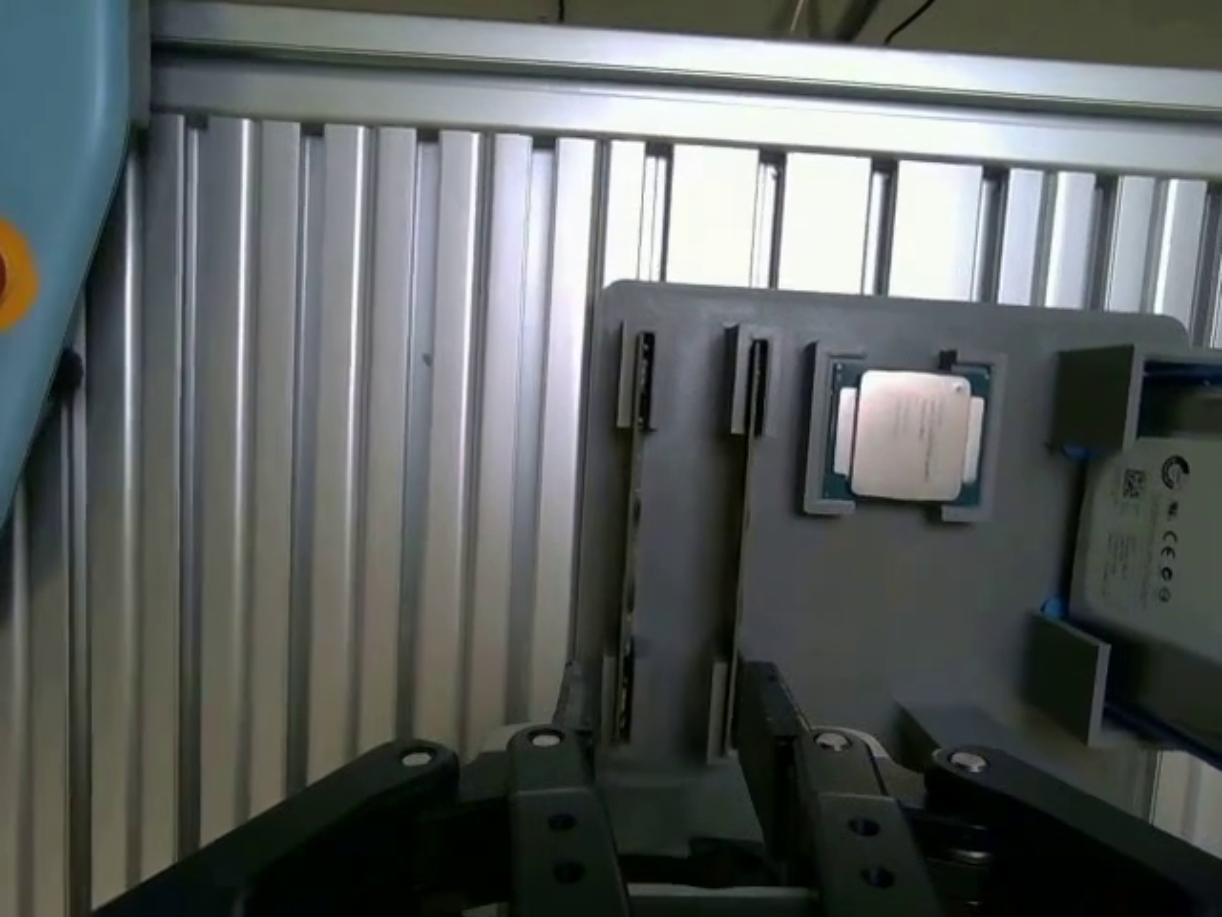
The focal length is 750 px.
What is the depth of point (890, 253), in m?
0.27
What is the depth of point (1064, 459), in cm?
26.2
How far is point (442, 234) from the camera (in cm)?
26.3
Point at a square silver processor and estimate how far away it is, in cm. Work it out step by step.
Position in the image: (909, 444)
Opposite edges: (903, 500), (912, 372)
Size in pixels = √((912 - 903)² + (500 - 372)²) = 128 px
Actual size ≈ 4.2 cm
Depth = focal length × actual size / size in pixels = 750 × 4.2 / 128 = 24.6 cm
